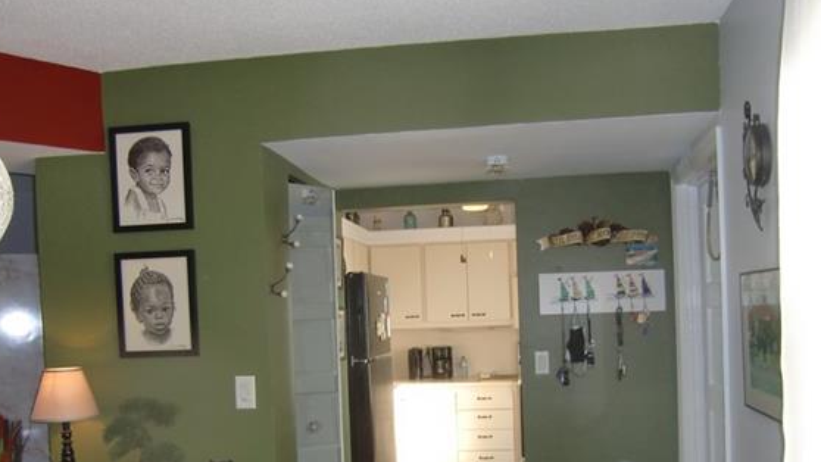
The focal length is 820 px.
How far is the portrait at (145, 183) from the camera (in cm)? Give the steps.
Endpoints: (150, 124), (150, 230)
True size ≈ 39.4 cm
Size in the image = 230 − 124 = 106 px
Depth = focal length × true size ÷ size in the image = 820 × 39.4 ÷ 106 = 304.8 cm
